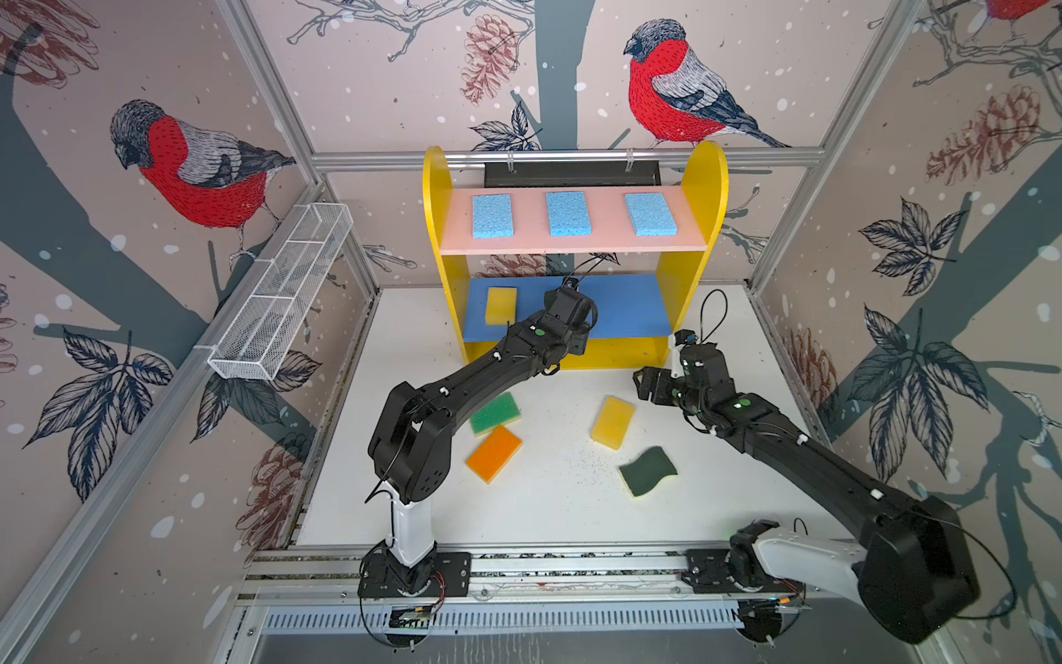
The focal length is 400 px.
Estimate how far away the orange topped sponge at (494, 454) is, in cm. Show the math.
Opposite edges: (475, 473), (514, 434)
Physical size ≈ 11.9 cm
Apparent size = √((514 − 475)² + (473 − 434)²) = 55 px
Depth = focal length × physical size / apparent size = 400 × 11.9 / 55 = 86.5 cm
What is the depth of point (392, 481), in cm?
49.8
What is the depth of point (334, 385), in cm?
107.3
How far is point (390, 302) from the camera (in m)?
1.217
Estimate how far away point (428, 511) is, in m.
0.594
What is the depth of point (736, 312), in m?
1.166
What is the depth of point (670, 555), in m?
0.778
